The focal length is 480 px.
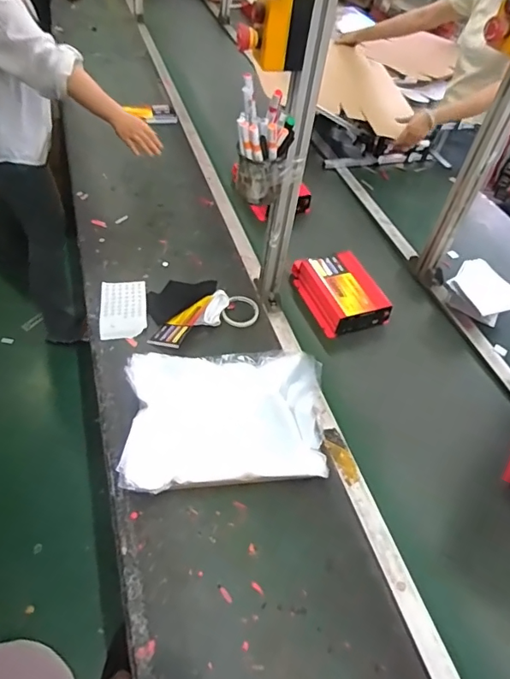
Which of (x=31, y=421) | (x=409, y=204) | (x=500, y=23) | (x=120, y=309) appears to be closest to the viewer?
(x=500, y=23)

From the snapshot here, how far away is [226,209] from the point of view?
55.59 inches

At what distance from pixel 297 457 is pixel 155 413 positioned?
0.889 ft

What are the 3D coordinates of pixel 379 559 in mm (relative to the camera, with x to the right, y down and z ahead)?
(203, 358, 810)

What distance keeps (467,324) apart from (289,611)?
79.3 centimetres

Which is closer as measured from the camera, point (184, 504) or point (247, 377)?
point (184, 504)

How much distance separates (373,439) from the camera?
1.10 meters

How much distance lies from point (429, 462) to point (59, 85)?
1351 mm

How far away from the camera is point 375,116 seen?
1.57m

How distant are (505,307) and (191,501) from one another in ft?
2.89

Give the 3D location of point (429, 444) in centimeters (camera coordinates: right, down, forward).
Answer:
(37.9, 22.6, 107.0)

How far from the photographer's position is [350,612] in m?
0.77

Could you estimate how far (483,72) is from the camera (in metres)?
1.61

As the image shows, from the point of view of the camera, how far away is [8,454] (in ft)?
6.09

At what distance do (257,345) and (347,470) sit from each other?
0.34m

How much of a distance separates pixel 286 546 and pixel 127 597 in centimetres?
25.6

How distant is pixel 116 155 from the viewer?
148.2 cm

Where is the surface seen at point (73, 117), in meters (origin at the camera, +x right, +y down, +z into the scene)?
(-0.597, -0.730, 1.512)

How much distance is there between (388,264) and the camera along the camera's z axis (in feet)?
4.38

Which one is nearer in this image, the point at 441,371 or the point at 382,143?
the point at 441,371

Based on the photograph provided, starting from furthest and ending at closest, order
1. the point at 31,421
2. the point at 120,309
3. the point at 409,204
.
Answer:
the point at 31,421, the point at 409,204, the point at 120,309

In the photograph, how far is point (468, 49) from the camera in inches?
64.84

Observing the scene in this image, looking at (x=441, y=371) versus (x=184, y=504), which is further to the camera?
(x=441, y=371)
